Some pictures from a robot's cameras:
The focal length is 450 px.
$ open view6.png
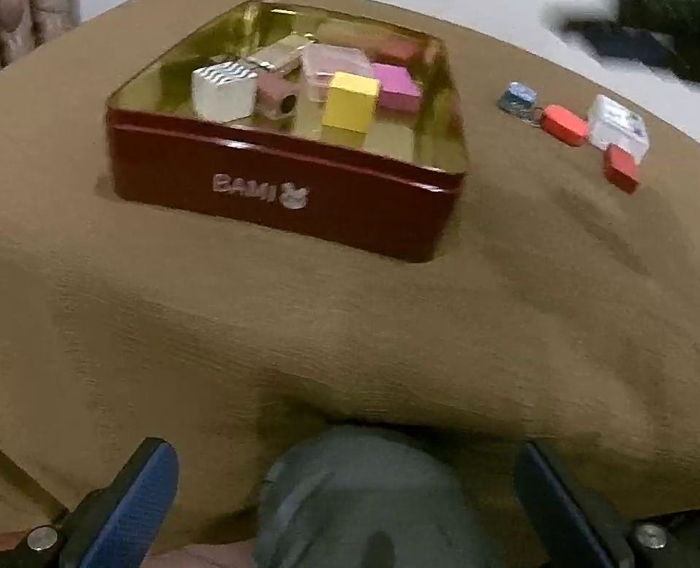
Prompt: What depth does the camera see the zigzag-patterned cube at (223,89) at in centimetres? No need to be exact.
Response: 25 centimetres

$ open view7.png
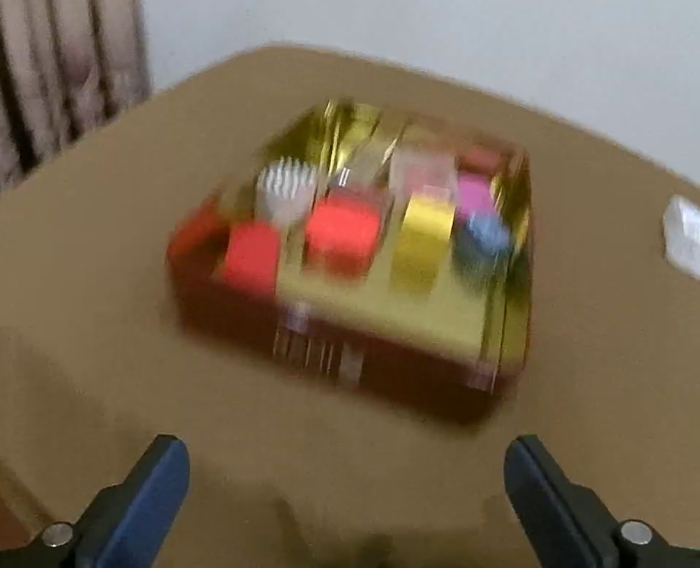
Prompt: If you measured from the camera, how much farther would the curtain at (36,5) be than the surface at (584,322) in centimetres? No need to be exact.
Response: 20 centimetres

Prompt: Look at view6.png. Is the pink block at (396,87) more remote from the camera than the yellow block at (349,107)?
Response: Yes

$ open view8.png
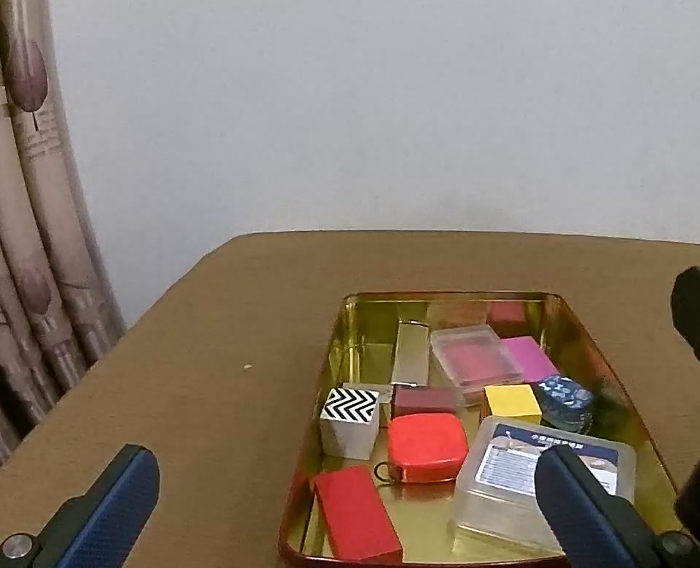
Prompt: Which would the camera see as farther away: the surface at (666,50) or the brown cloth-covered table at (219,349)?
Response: The surface at (666,50)

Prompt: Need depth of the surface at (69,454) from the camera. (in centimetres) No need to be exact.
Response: 25 centimetres

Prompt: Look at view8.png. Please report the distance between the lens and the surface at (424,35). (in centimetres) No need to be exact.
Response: 51 centimetres

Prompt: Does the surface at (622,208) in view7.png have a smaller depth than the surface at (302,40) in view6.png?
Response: No

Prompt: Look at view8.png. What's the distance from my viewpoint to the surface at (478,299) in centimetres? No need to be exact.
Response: 34 centimetres

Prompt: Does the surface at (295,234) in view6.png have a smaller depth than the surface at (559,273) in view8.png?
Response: Yes

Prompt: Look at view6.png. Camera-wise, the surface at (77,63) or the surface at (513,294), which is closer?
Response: The surface at (513,294)

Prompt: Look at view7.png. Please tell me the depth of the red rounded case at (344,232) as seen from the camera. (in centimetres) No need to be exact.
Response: 27 centimetres

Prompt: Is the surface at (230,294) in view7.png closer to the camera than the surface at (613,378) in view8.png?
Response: Yes

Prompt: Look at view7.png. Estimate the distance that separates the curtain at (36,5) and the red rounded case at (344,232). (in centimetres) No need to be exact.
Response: 67 centimetres

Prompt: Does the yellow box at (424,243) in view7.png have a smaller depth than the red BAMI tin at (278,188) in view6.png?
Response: No

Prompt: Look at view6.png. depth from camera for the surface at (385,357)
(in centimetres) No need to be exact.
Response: 18 centimetres

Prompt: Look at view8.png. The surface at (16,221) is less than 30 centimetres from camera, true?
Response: No

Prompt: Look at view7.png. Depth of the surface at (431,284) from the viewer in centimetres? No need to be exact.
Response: 28 centimetres

